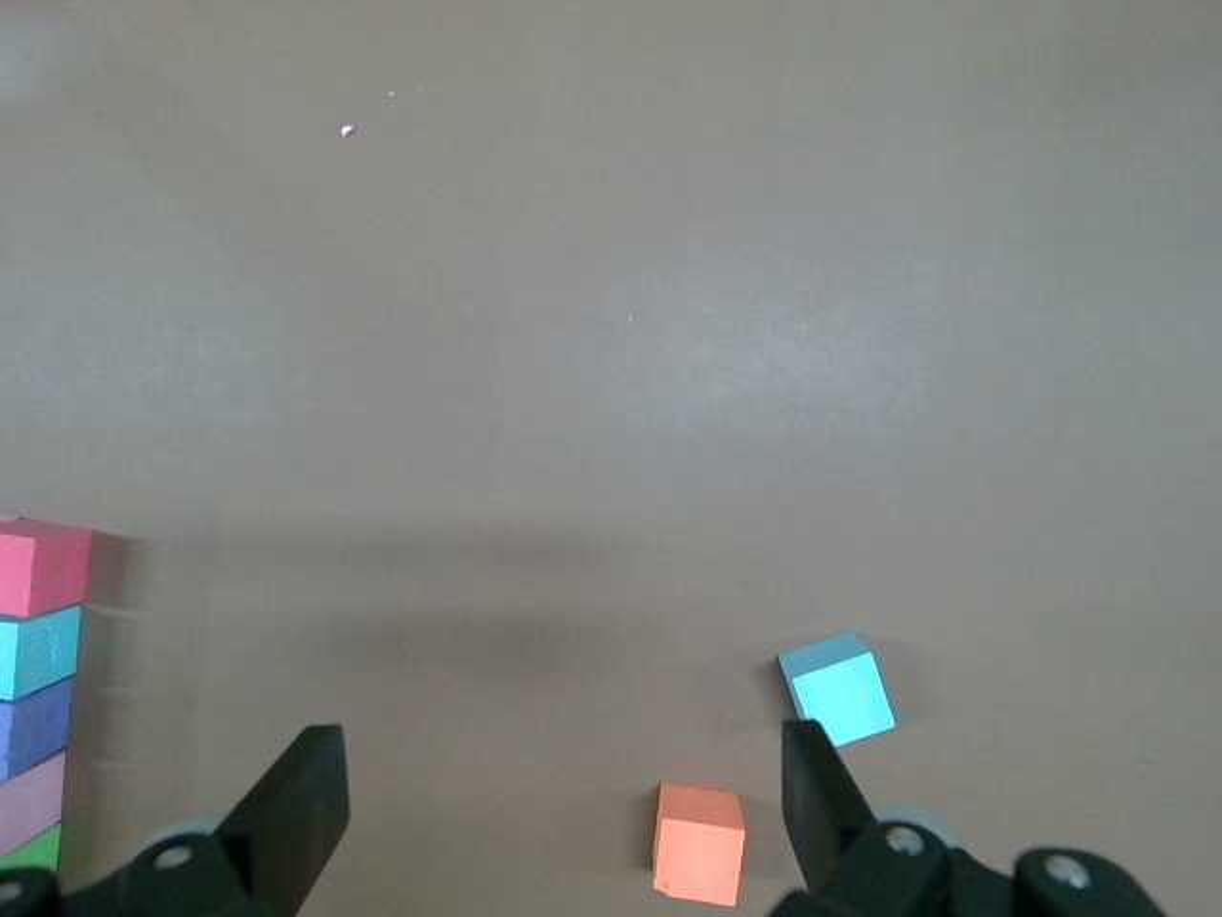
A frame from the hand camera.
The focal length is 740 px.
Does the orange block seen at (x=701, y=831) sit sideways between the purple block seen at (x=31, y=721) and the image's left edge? no
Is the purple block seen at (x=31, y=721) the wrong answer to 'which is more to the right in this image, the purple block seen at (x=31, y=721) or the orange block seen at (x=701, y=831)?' yes
